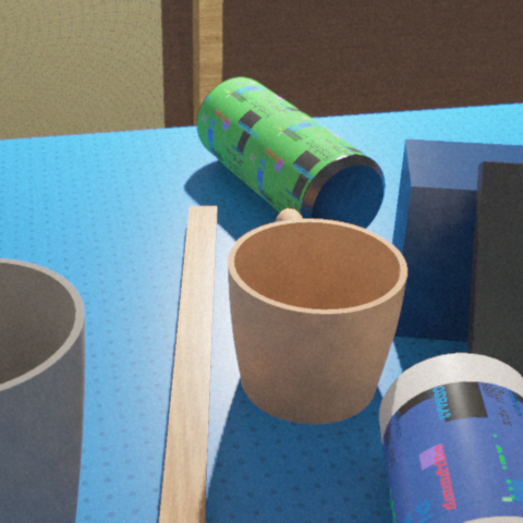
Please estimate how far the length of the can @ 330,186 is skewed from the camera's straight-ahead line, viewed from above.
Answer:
~30°
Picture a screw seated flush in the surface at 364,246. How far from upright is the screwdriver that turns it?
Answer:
~89°
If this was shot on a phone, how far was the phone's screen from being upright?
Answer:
~32°
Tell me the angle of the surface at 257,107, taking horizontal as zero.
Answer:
~18°
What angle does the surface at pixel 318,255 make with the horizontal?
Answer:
~86°
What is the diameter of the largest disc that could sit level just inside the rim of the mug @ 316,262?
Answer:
~66 mm
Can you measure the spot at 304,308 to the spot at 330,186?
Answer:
~141 mm
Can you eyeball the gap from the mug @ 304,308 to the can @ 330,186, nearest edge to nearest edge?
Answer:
~34 mm
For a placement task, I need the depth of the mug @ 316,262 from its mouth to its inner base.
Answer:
~56 mm
